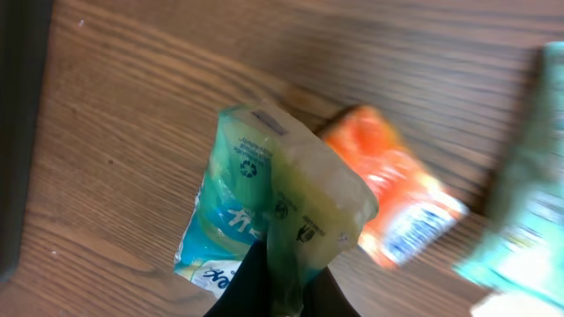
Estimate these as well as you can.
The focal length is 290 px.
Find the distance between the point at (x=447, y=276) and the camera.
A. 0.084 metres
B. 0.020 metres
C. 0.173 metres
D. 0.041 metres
C. 0.173 metres
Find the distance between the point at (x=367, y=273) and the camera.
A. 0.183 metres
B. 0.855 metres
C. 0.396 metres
A. 0.183 metres
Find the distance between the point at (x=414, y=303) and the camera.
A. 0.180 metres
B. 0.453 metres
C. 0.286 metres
A. 0.180 metres
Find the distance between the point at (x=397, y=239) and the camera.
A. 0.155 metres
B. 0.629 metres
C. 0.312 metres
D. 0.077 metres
A. 0.155 metres
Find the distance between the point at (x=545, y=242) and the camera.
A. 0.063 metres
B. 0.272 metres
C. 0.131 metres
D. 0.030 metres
C. 0.131 metres
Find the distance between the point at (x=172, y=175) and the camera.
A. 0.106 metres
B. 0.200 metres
B. 0.200 metres
